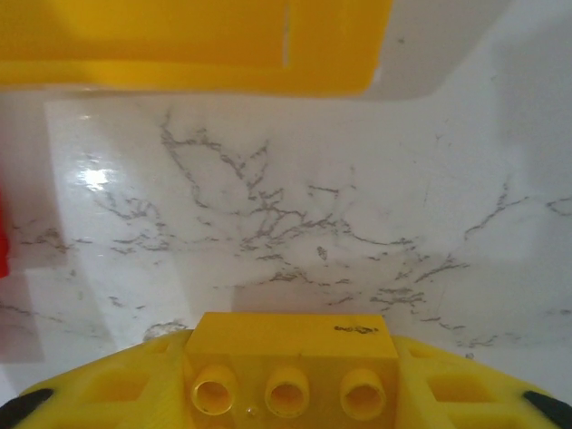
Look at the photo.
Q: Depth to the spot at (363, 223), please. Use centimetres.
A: 9.8
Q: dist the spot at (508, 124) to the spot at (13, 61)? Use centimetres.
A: 11.0
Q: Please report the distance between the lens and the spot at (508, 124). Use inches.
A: 3.6
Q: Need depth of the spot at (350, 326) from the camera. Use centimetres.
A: 8.7
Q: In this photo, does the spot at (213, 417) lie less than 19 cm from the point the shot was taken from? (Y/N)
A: Y.
